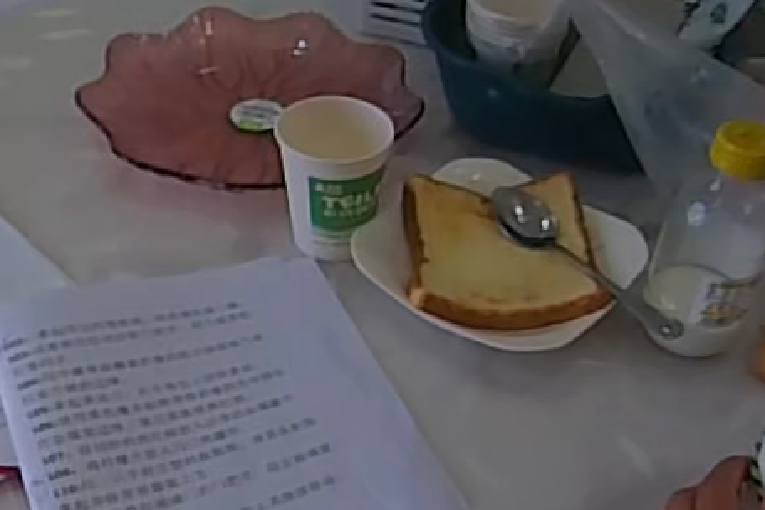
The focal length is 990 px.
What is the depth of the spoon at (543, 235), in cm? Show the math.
Opposite edges: (496, 188), (670, 339)
Physical size across the line of sight ≈ 14.4 cm
Apparent size = √((670 - 496)² + (339 - 188)²) = 230 px
Distance = focal length · physical size / apparent size = 990 · 14.4 / 230 = 62.0 cm
